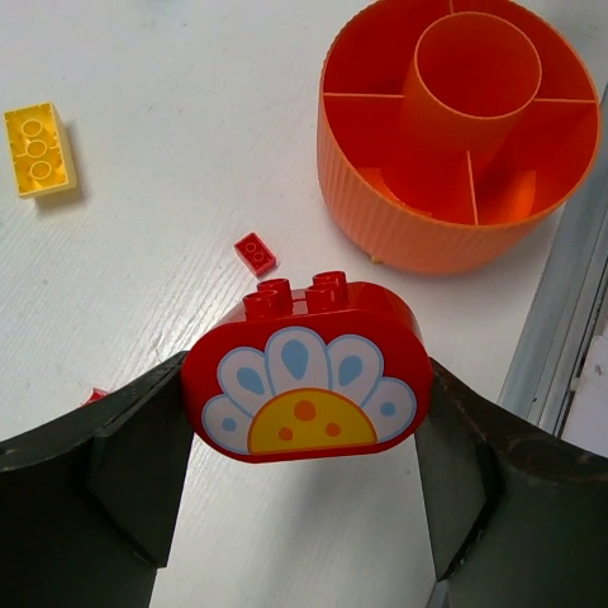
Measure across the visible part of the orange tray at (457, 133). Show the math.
Actual size ≈ 14.6 cm
Edge pixels: (318, 136), (598, 136)
Apparent size = 598 − 318 = 280 px
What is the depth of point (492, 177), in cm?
32.2
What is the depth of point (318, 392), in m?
0.122
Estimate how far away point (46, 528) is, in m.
0.067
